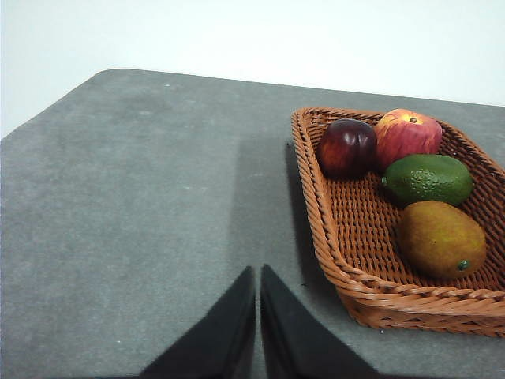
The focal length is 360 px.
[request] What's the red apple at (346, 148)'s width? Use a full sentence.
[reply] The width of the red apple at (346, 148) is 0.060 metres.
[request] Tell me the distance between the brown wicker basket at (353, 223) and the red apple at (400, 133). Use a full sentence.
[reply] The red apple at (400, 133) lies at a distance from the brown wicker basket at (353, 223) of about 0.113 metres.
